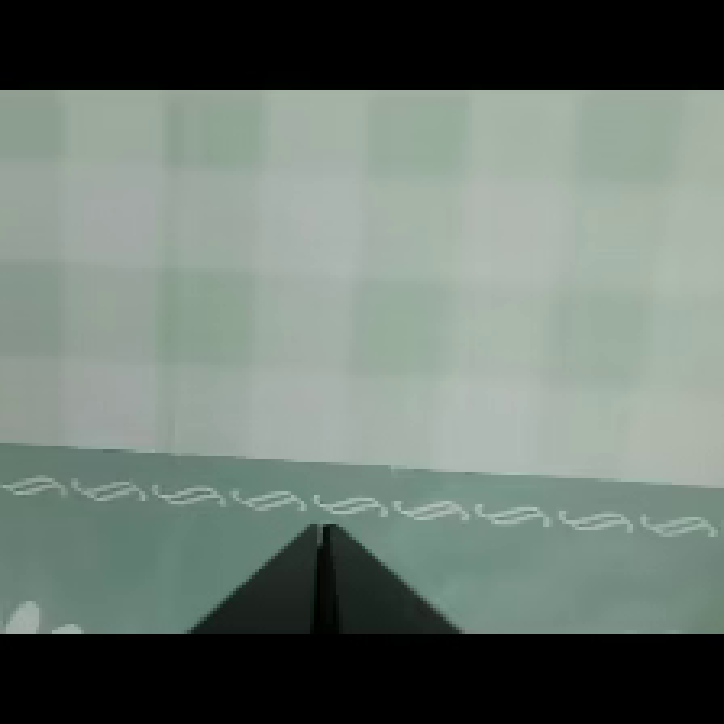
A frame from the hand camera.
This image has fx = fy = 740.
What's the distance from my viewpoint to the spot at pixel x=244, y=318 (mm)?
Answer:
316 millimeters
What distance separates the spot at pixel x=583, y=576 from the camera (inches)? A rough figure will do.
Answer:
13 inches
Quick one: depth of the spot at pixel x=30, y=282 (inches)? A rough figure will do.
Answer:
12 inches
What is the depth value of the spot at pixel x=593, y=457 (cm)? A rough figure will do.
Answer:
32 centimeters
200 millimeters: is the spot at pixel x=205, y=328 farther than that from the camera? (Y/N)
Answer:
Y
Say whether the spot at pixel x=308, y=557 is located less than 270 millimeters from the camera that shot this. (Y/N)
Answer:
Y
